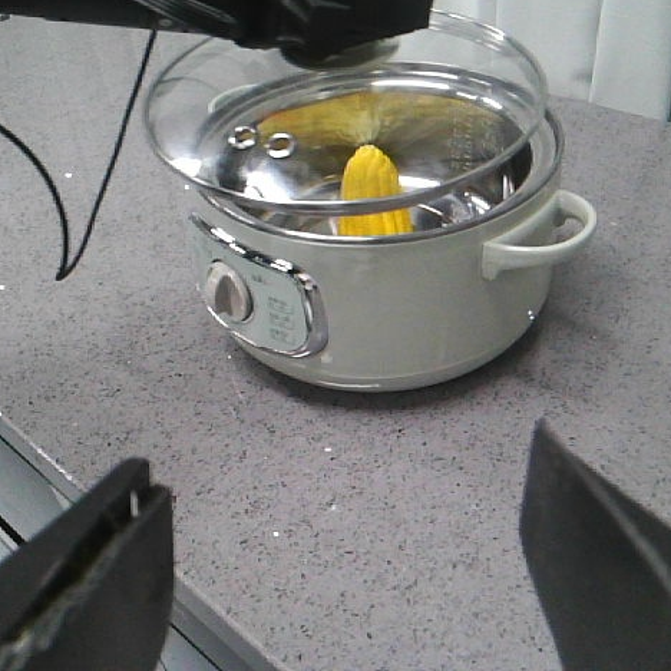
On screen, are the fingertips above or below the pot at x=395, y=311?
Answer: below
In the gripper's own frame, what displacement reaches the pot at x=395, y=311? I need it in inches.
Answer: right by 1.3 inches, down by 2.7 inches and forward by 10.7 inches
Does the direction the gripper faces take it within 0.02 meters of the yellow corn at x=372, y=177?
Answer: no
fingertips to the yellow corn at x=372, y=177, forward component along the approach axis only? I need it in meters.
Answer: 0.408 meters
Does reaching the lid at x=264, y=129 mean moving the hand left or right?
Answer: left
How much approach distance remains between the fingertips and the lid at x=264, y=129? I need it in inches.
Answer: 17.1 inches
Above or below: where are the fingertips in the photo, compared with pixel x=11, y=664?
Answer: above
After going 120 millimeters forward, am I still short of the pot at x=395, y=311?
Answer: yes
